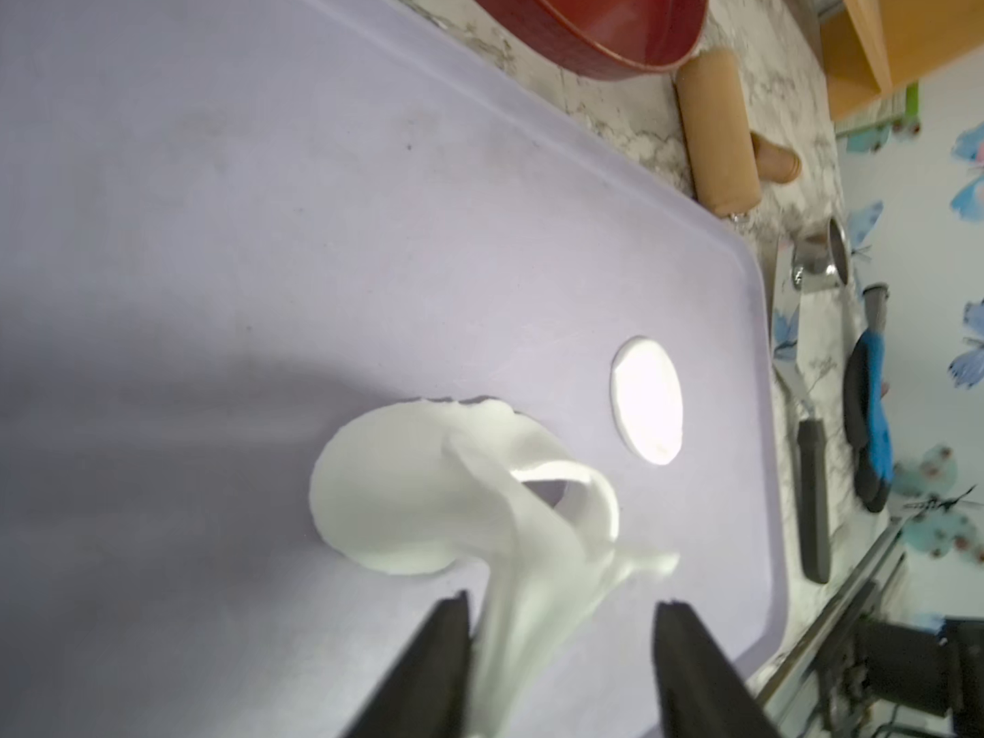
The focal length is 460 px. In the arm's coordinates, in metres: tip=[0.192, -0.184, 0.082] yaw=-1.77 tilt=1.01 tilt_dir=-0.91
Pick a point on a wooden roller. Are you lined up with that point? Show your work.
Wooden roller: pixel (719, 131)
Where the gripper would land if lowered straight down: (404, 577)
Offset right in the image ≈ 0.185 m
Offset up in the image ≈ 0.233 m
Image right, in the arm's axes = (cos(yaw), sin(yaw)) = (cos(-1.77), sin(-1.77)) = (-0.198, -0.980)
Image up, in the arm's axes = (-sin(yaw), cos(yaw)) = (0.980, -0.198)
Move = offset right * image right + offset up * image up = 0.185 * (-0.198, -0.980) + 0.233 * (0.980, -0.198) = (0.192, -0.227) m
Goal = tip + move = (0.192, -0.184) + (0.192, -0.227) = (0.384, -0.411) m
Length of the move = sqrt(0.192^2 + (-0.227)^2) = 0.297 m
Lined up (within 0.02 m)? 0.297 >= 0.02, so no
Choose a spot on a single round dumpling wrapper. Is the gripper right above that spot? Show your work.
Single round dumpling wrapper: pixel (647, 399)
Where the gripper would land if lowered straight down: (404, 577)
Offset right in the image ≈ 0.133 m
Offset up in the image ≈ 0.066 m
Image right, in the arm's axes = (cos(yaw), sin(yaw)) = (cos(-1.77), sin(-1.77)) = (-0.198, -0.980)
Image up, in the arm's axes = (-sin(yaw), cos(yaw)) = (0.980, -0.198)
Move = offset right * image right + offset up * image up = 0.133 * (-0.198, -0.980) + 0.066 * (0.980, -0.198) = (0.038, -0.143) m
Goal = tip + move = (0.192, -0.184) + (0.038, -0.143) = (0.230, -0.327) m
Length of the move = sqrt(0.038^2 + (-0.143)^2) = 0.148 m
Lined up (within 0.02 m)? 0.148 >= 0.02, so no
